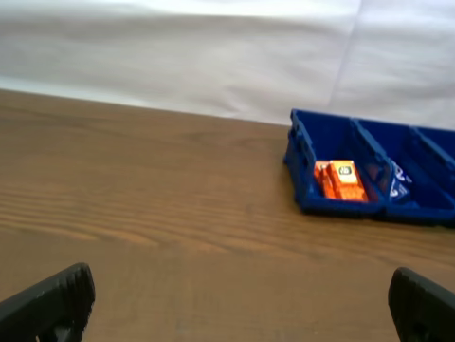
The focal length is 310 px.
To line up with the blue tray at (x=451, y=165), the gripper must shift right.
The camera sees the blue tray at a depth of 39.0 centimeters.
